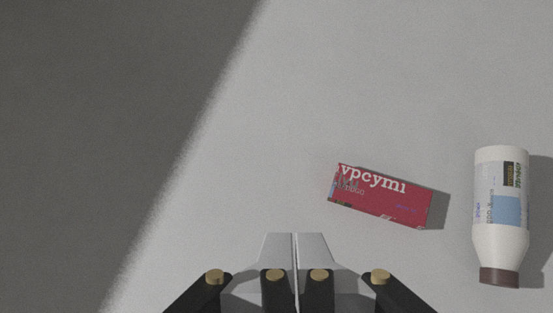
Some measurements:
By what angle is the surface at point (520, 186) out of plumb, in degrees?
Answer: 71
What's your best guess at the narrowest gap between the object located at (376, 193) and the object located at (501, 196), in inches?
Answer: 1.5
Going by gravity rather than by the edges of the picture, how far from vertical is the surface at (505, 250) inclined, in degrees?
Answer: 67
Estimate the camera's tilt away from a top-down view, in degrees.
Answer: 18
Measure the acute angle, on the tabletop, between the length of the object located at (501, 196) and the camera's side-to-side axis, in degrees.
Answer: 79
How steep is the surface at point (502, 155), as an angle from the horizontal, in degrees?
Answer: 22
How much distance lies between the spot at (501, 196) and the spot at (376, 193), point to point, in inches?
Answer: 4.2
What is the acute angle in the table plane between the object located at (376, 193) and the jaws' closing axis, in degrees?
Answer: 19
